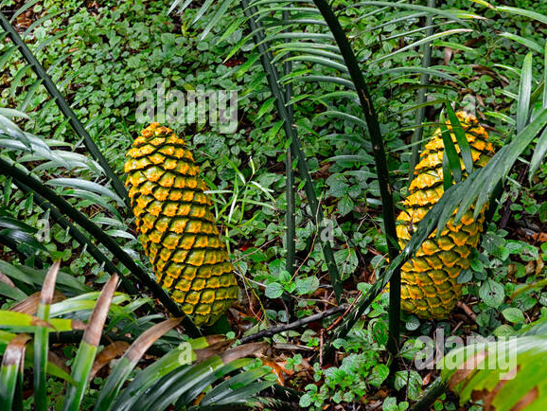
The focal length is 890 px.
Between pixel (x=174, y=283) and pixel (x=229, y=118), the one lying at greater depth is pixel (x=229, y=118).
The second yellow cycad cone seen at (x=454, y=239) sits 1.40 m from the camera.
Measured from the camera, pixel (x=207, y=276) is 1.48 m away.
